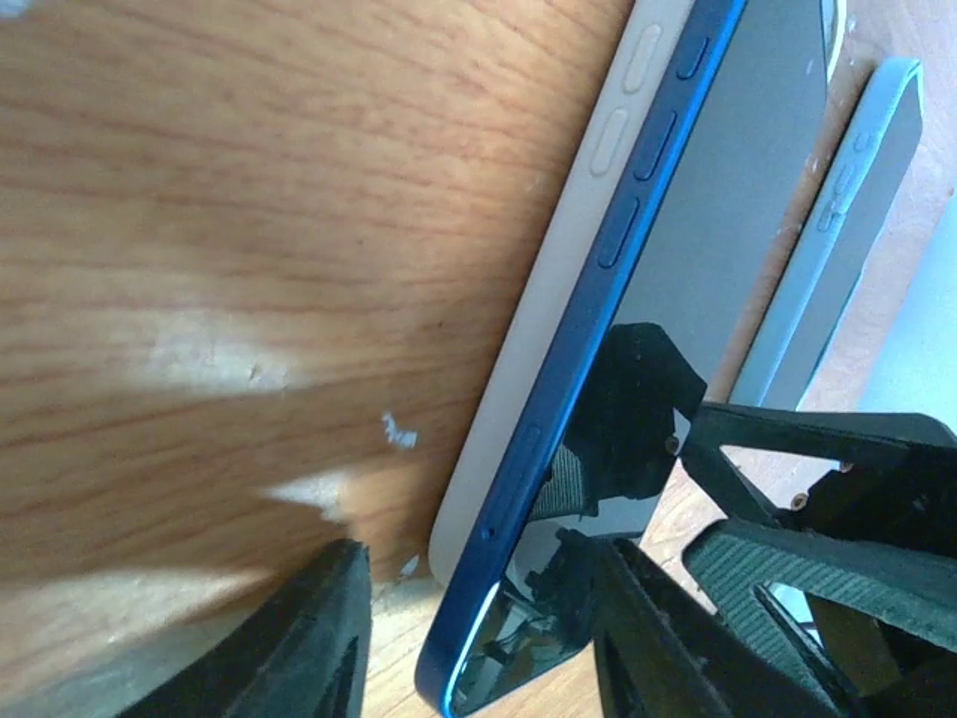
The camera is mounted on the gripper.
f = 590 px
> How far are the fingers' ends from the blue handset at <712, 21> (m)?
0.095 m
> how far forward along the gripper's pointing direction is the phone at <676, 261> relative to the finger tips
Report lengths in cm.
3.4 cm
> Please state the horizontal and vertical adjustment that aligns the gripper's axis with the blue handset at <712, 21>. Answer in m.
right 0.035 m and up 0.082 m
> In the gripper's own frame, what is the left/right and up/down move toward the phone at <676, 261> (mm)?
right 36 mm and up 43 mm
